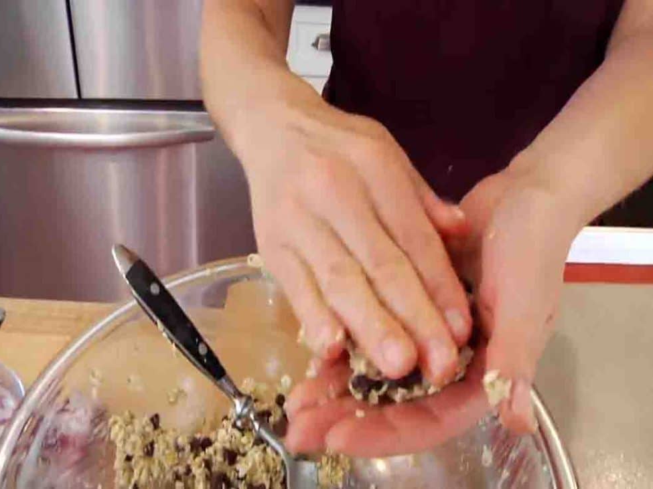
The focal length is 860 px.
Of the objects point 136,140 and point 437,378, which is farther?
point 136,140

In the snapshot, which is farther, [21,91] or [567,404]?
[21,91]

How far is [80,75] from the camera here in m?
1.29

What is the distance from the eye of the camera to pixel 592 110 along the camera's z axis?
59 centimetres

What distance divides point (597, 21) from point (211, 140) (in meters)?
0.71

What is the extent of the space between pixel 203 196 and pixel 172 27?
0.29 metres

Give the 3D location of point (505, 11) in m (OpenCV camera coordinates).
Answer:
(0.17, -0.22, 0.80)

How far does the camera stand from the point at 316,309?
47cm

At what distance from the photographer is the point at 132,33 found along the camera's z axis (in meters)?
1.26

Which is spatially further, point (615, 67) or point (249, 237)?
point (249, 237)

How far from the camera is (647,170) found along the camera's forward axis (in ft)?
2.02

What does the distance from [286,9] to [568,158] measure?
349 mm

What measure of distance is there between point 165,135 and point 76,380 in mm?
712

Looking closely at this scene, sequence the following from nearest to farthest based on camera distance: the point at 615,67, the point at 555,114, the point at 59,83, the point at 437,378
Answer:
the point at 437,378
the point at 615,67
the point at 555,114
the point at 59,83

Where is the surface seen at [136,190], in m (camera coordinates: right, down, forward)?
(-0.31, -0.09, 1.41)

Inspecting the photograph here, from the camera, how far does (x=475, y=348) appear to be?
53 centimetres

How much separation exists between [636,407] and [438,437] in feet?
0.90

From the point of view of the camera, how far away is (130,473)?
0.66m

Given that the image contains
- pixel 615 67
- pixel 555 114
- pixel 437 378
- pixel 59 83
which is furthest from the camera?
pixel 59 83

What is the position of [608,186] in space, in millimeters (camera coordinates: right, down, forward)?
(187, -39, 570)

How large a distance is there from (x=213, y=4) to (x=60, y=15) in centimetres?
60

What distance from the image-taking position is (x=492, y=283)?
0.49m

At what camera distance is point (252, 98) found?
1.90 ft
